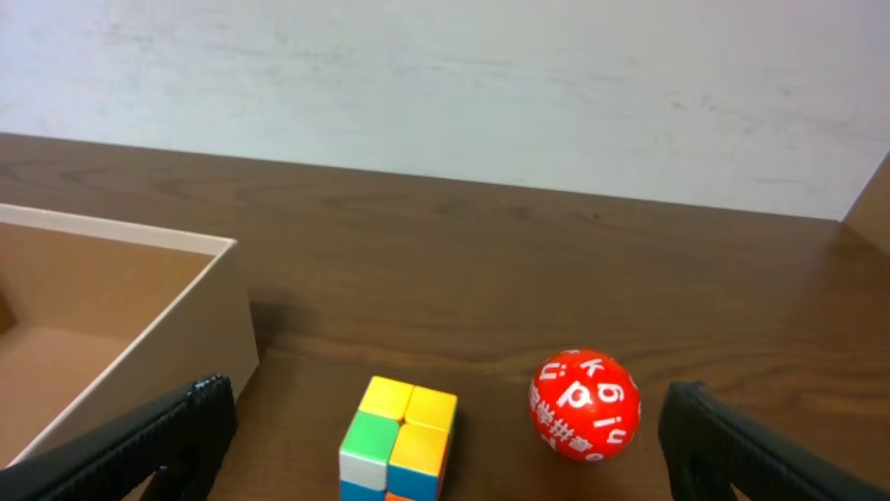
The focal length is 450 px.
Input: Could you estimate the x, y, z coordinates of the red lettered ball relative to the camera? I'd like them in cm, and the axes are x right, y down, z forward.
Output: (7.8, 8.5, 24.1)
